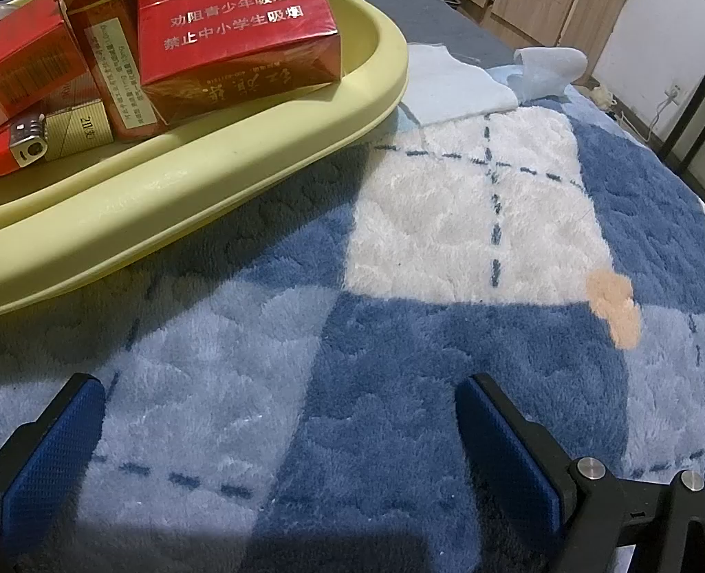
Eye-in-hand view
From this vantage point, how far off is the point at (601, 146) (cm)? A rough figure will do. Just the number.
20
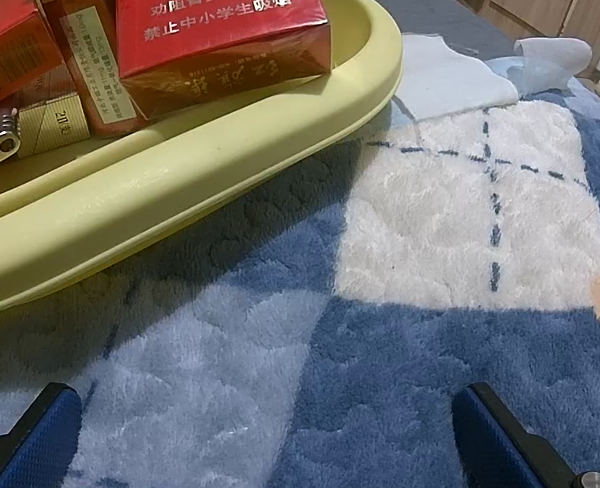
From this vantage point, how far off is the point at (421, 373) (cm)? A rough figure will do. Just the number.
11
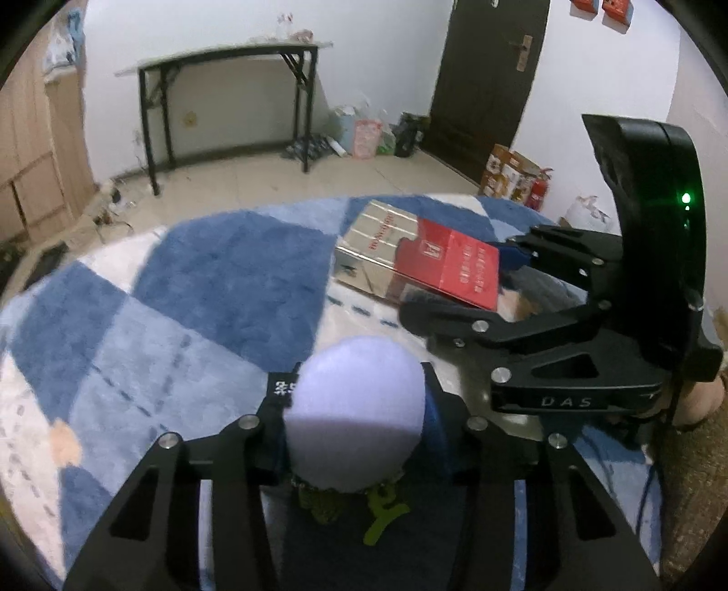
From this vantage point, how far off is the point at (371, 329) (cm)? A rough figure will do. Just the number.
14
